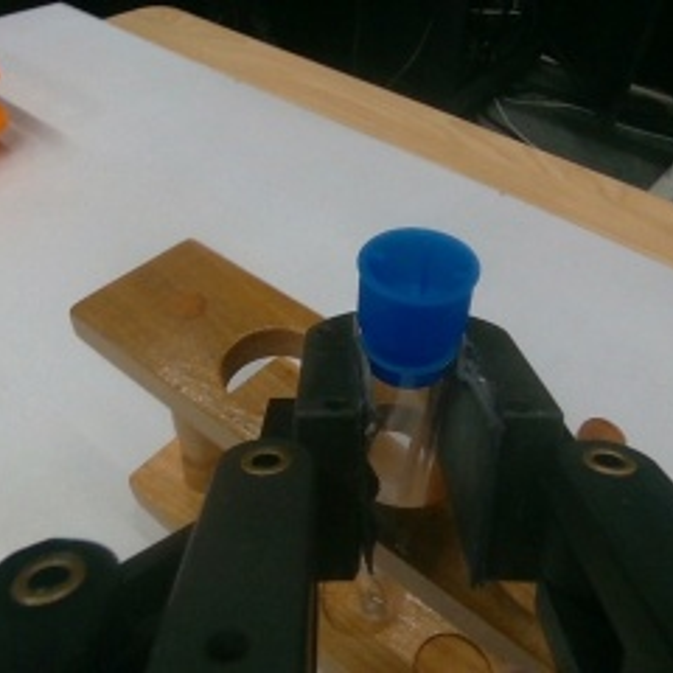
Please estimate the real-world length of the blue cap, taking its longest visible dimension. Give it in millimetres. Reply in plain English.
Measured end to end, the blue cap is approximately 20 mm.
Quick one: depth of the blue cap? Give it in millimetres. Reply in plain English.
Seen from the camera, the blue cap lies at a depth of 71 mm.
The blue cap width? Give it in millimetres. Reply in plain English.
Side to side, the width of the blue cap is about 12 mm.
